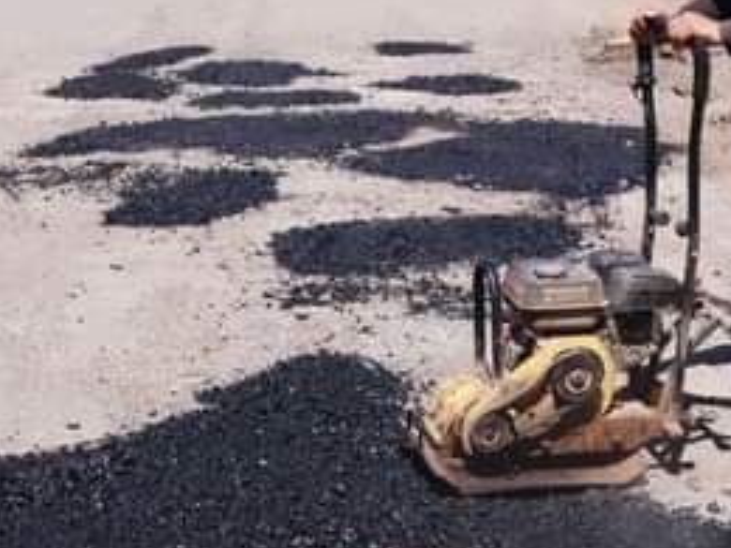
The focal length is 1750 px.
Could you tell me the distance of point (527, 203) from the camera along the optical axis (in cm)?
808

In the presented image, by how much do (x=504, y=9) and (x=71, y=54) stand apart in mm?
4628

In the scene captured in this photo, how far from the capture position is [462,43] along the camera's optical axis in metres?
13.8

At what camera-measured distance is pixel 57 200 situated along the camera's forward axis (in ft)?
27.4

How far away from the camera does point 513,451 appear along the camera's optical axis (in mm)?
4606

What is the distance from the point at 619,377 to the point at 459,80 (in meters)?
7.48

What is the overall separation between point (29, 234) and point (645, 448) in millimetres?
3688

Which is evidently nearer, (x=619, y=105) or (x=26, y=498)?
(x=26, y=498)

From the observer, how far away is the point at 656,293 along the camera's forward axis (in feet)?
15.3

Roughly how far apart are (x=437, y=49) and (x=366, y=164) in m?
4.66

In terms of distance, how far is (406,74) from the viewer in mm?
12197

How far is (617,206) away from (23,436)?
3635mm

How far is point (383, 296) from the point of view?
662 cm

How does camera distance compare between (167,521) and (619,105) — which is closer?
(167,521)

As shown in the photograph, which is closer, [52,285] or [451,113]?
[52,285]

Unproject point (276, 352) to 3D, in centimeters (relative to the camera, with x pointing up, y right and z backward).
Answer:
(-26, -30, -597)

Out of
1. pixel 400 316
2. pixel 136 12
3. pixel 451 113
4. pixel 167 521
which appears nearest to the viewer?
pixel 167 521

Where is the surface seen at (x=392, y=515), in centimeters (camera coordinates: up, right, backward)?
(-62, 7, -459)

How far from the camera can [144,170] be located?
8965mm

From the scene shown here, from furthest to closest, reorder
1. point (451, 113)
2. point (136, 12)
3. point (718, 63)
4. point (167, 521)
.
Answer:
1. point (136, 12)
2. point (718, 63)
3. point (451, 113)
4. point (167, 521)

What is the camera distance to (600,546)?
4.41 metres

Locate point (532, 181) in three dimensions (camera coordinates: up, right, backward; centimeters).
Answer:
(45, 81, -855)

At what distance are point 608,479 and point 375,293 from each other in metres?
2.09
